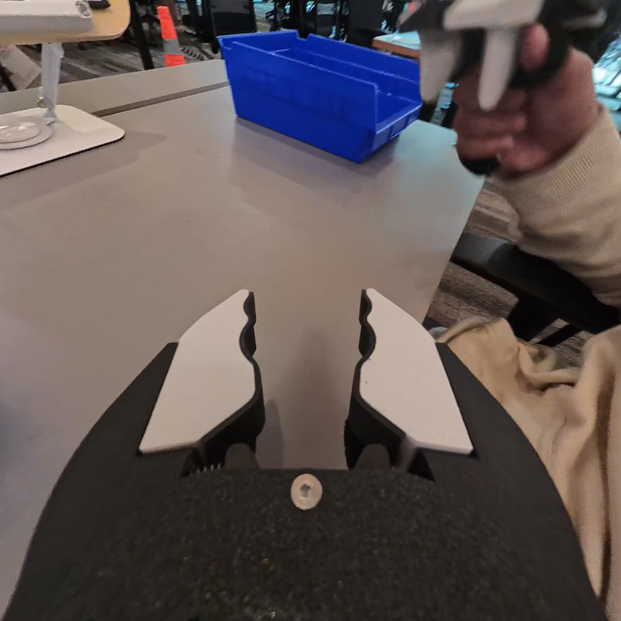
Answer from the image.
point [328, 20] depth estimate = 2834 mm
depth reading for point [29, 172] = 314 mm
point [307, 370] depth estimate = 199 mm
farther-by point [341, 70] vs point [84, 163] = 174 mm
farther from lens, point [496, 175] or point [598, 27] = point [496, 175]
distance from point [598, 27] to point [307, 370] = 317 mm
